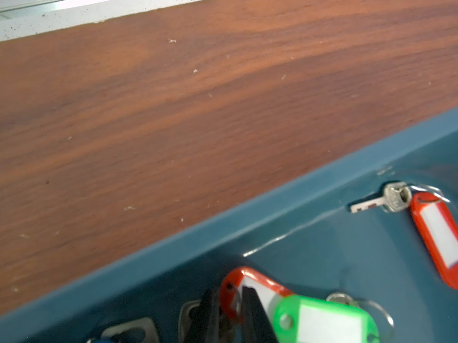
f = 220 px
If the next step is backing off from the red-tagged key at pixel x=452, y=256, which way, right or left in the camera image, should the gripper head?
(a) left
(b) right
a

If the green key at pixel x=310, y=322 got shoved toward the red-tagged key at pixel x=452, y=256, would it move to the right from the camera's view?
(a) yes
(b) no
a

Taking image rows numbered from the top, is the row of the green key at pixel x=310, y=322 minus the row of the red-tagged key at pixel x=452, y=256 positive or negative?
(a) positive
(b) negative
a

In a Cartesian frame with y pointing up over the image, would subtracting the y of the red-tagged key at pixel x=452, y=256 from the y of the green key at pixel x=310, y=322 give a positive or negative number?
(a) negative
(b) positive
a

